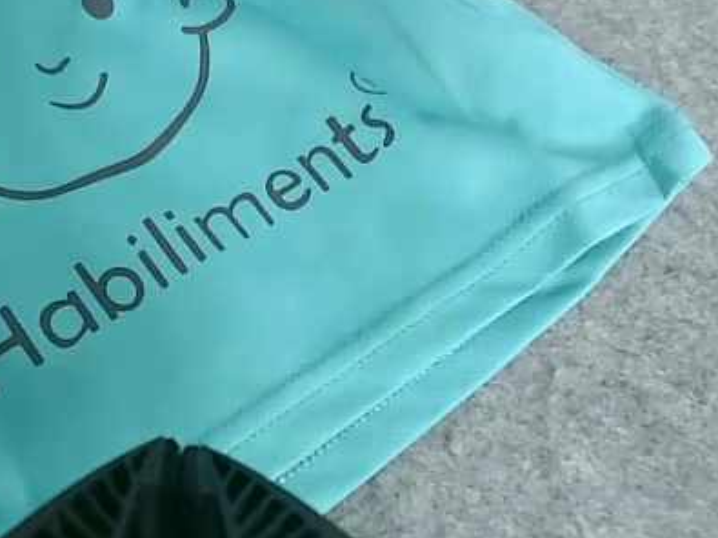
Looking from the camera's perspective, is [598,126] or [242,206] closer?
[242,206]

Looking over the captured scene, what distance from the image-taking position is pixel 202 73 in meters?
0.224

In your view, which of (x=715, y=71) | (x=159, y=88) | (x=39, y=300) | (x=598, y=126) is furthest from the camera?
(x=715, y=71)

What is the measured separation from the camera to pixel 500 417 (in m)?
0.225

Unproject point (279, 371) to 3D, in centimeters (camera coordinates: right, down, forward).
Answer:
(-1.9, 2.4, 19.4)

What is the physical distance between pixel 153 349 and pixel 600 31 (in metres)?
0.189

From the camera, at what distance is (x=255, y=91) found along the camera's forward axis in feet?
0.738

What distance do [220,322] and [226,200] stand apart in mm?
32

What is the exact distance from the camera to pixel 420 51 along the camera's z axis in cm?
25.4

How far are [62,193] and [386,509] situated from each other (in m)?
0.113

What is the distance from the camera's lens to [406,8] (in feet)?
0.841

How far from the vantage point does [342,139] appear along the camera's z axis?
0.231 m

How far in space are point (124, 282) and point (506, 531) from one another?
0.114 meters

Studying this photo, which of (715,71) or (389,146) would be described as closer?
(389,146)

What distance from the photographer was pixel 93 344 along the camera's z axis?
187 millimetres

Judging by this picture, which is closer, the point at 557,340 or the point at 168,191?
the point at 168,191

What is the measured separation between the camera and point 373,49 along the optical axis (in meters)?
0.253

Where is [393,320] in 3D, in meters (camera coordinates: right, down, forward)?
(0.009, 0.013, 0.210)

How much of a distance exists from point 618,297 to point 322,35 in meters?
0.116

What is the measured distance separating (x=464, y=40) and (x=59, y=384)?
0.156 metres

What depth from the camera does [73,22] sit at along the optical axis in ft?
0.717

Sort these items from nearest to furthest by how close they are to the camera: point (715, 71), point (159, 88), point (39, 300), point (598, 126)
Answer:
point (39, 300), point (159, 88), point (598, 126), point (715, 71)

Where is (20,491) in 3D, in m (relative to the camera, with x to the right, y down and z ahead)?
(-0.073, 0.048, 0.171)
